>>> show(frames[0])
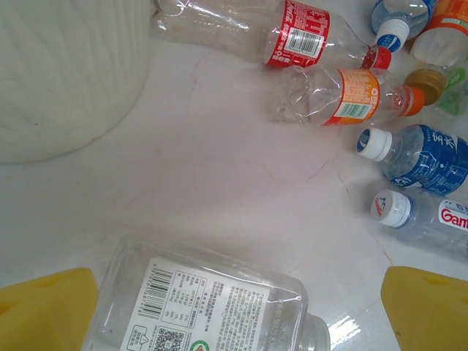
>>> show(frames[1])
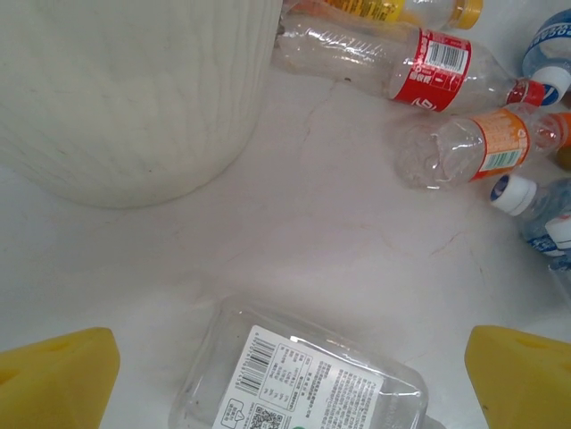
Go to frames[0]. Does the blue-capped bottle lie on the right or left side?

Right.

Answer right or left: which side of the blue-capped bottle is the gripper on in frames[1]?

Left.

